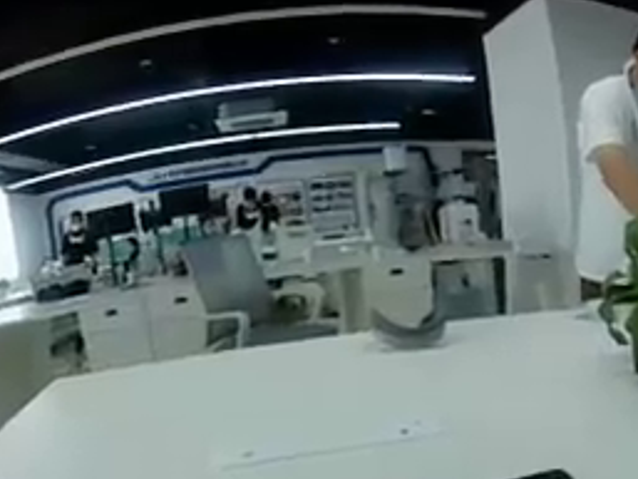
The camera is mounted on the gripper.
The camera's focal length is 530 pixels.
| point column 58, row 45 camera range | 316 centimeters |
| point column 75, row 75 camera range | 387 centimeters |
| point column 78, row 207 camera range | 511 centimeters |
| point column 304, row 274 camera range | 288 centimeters |
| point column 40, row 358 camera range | 290 centimeters |
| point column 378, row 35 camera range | 403 centimeters |
